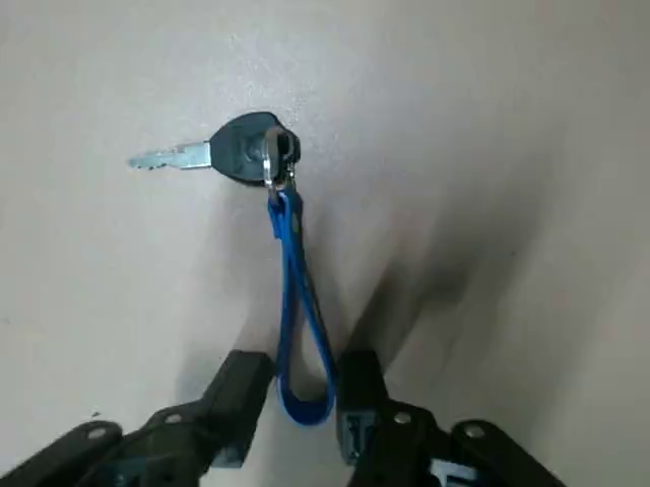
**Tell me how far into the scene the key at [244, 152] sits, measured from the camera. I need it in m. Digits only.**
0.143

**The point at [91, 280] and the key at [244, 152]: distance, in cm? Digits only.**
8.5

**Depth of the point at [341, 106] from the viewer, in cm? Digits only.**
15.3

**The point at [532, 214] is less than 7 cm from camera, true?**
No

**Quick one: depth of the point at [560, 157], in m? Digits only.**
0.158

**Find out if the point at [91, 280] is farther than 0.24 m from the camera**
No

